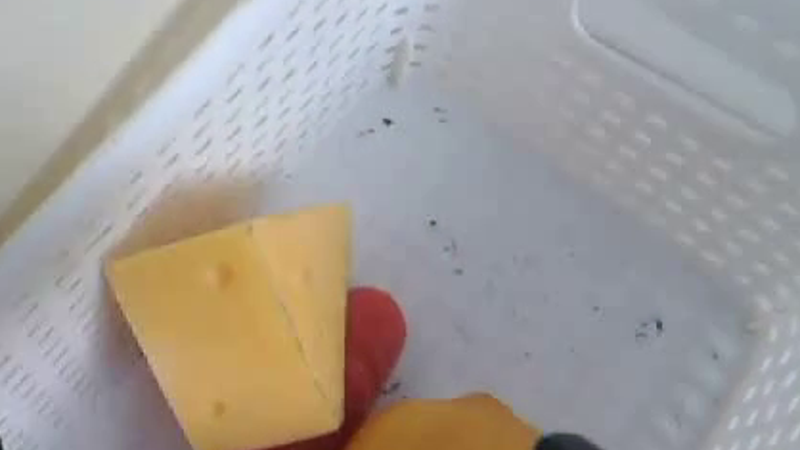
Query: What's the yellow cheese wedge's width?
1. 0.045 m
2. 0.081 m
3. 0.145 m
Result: 1
